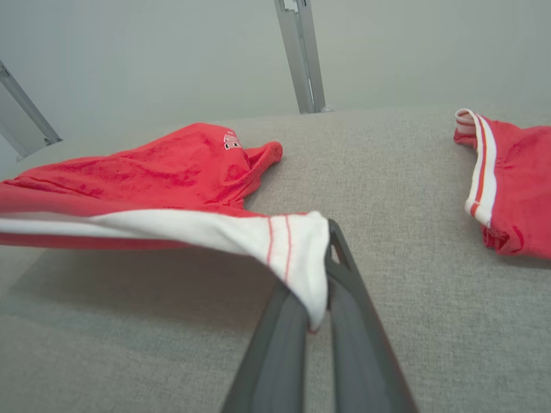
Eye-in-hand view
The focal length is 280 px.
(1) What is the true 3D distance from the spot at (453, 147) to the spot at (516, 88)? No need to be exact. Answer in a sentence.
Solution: Taking depth into account, the spot at (453, 147) and the spot at (516, 88) are 41 centimeters apart.
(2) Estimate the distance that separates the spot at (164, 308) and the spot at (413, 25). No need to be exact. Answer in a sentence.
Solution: The segment joining the spot at (164, 308) and the spot at (413, 25) has a length of 59 centimeters.
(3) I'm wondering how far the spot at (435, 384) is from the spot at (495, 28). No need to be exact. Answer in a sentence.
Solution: Going straight from the spot at (495, 28) to the spot at (435, 384) covers 59 centimeters.
